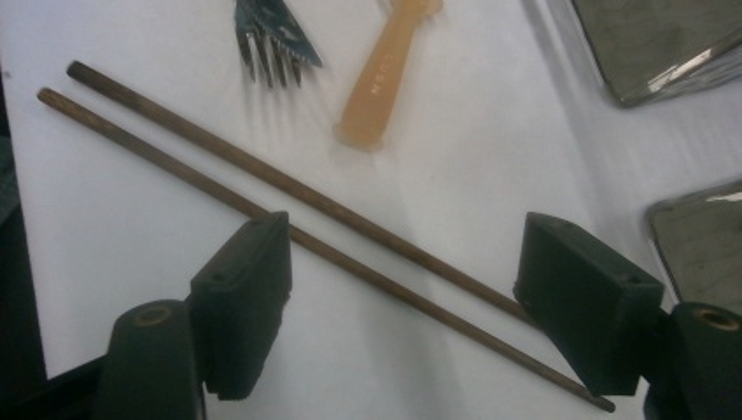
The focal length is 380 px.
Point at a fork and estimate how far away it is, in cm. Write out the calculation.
Location: (268, 32)
Edge pixels: (243, 59), (298, 25)
Size in the image = sqrt((298 - 243)^2 + (59 - 25)^2) = 65 px
Real size: about 2.8 cm
Distance = focal length * real size / size in the image = 380 * 2.8 / 65 = 16.4 cm
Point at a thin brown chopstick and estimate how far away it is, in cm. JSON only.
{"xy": [70, 109], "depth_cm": 14.8}
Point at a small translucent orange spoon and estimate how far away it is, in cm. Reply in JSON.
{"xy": [359, 130], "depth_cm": 14.7}
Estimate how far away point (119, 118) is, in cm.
15.0
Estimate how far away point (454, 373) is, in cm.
14.6
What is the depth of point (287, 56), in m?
0.163
